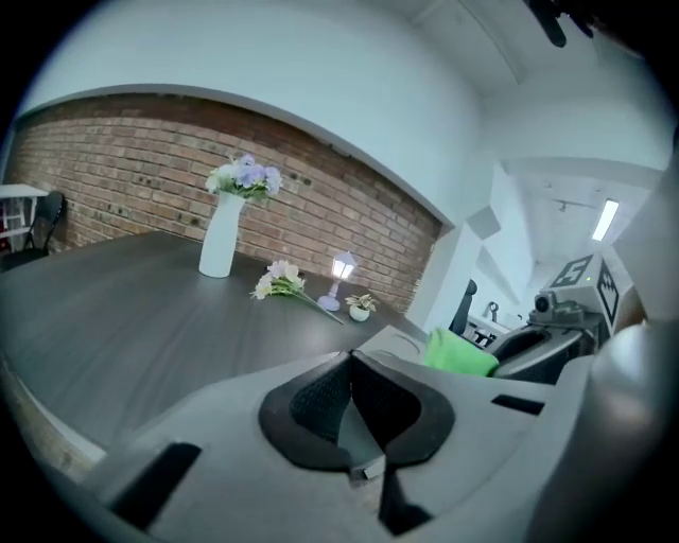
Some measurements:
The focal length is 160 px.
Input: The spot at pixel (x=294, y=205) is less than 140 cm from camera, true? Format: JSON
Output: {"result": true}
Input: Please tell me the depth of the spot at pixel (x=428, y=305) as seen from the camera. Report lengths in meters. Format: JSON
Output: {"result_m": 1.130}
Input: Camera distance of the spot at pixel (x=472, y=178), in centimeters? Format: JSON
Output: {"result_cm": 96.4}
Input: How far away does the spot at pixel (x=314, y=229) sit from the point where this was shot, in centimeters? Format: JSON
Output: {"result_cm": 81.4}
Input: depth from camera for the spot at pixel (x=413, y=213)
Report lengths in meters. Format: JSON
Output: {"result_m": 1.029}
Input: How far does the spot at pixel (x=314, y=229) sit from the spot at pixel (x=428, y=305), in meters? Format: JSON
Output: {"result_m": 0.982}
